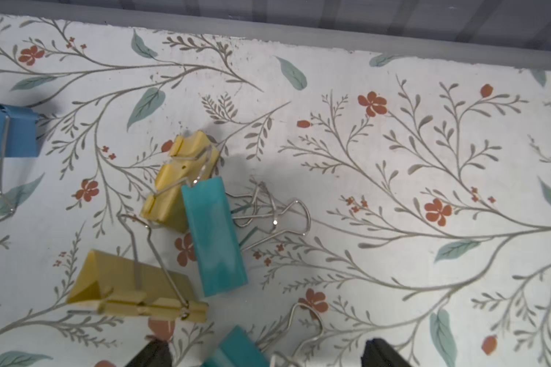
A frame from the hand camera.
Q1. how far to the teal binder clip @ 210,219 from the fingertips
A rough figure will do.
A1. Looks like 6 centimeters.

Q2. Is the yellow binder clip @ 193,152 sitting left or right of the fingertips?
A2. It's left for the yellow binder clip @ 193,152.

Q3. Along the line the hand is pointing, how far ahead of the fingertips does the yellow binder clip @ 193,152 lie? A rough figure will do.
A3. 7 centimeters ahead.

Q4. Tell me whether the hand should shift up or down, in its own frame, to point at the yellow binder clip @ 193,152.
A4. It's up.

